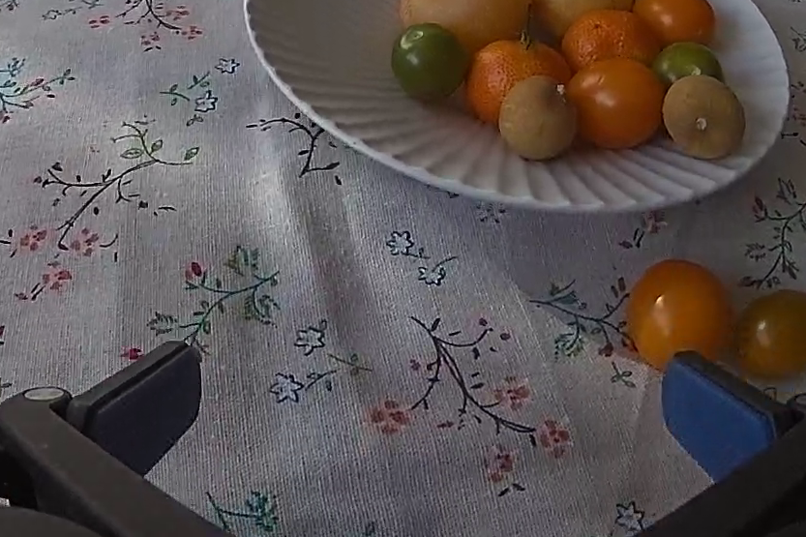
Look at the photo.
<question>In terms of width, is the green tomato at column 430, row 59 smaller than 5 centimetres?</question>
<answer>Yes</answer>
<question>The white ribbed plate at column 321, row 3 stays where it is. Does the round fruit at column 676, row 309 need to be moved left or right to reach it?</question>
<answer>Left</answer>
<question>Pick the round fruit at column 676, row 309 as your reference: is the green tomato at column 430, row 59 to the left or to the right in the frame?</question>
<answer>Left</answer>
